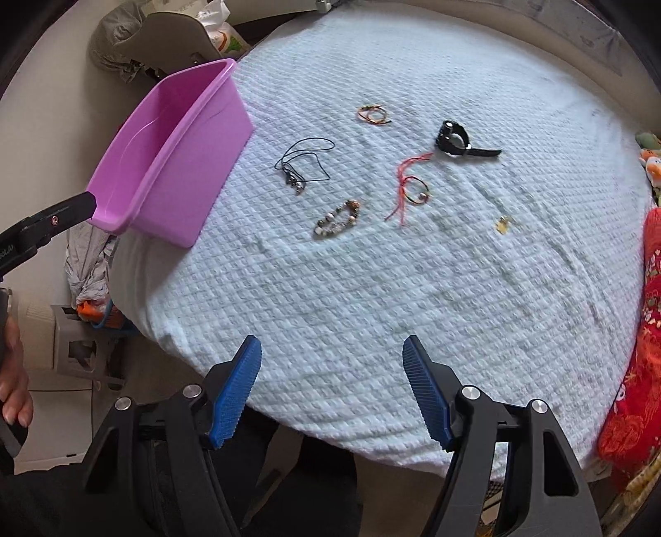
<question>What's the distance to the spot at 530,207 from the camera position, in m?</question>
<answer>The depth is 0.342 m.</answer>
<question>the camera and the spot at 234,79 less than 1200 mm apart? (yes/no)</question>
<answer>yes</answer>
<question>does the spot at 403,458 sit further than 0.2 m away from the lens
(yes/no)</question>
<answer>yes</answer>
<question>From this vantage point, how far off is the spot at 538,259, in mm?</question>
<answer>Its depth is about 324 mm.</answer>
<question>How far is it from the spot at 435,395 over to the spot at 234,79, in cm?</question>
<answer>I'd say 84.6 cm.</answer>
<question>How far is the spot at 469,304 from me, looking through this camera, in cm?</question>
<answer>It's 33.4 cm away.</answer>
